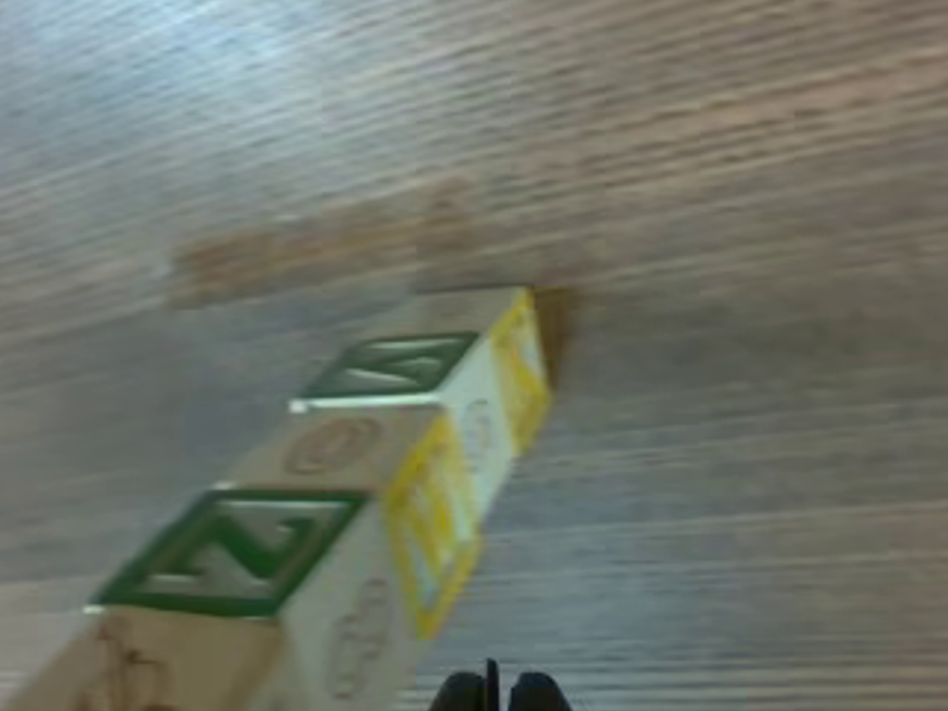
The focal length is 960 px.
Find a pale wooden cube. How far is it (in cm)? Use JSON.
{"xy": [447, 355], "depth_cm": 18.5}
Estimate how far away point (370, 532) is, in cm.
13.7
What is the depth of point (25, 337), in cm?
27.4
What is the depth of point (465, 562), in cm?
17.2
